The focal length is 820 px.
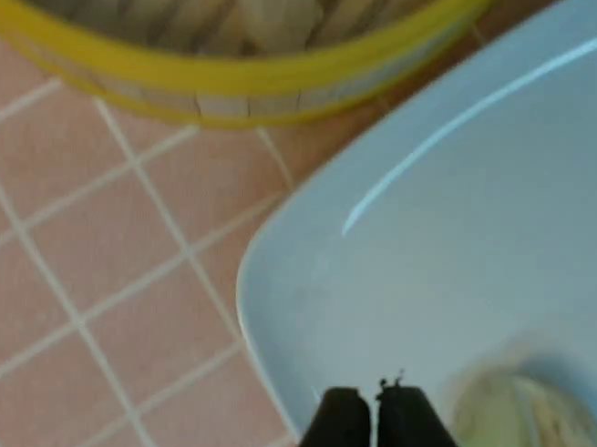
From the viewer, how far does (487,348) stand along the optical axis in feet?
1.049

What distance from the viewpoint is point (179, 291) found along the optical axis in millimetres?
317

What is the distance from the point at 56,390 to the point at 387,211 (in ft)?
0.464

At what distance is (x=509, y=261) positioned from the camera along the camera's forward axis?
0.323m

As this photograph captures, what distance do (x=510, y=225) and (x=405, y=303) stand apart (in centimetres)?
5.3

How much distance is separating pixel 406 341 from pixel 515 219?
66 mm

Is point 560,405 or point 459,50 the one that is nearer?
point 560,405

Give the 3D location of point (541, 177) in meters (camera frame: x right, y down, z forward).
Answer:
(0.098, -0.019, 0.327)

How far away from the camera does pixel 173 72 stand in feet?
0.840

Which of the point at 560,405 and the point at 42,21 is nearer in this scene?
the point at 42,21

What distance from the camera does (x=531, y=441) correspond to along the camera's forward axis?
0.977 ft

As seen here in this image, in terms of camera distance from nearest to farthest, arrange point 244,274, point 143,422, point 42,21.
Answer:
1. point 42,21
2. point 244,274
3. point 143,422

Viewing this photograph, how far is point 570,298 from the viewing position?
1.063ft

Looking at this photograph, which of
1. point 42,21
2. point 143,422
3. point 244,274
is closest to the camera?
point 42,21

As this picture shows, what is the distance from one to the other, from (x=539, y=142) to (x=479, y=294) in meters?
0.066

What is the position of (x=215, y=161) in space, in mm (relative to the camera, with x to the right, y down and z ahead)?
(-32, -24, 322)

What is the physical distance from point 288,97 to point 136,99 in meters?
0.056

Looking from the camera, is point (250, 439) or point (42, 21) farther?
point (250, 439)

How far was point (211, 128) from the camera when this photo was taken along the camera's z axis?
32.2 cm

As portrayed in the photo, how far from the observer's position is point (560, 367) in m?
0.321

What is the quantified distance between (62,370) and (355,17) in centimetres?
17.0

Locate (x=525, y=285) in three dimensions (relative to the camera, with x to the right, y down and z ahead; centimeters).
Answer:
(9.1, 2.5, 32.3)

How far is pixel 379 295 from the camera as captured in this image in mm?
317
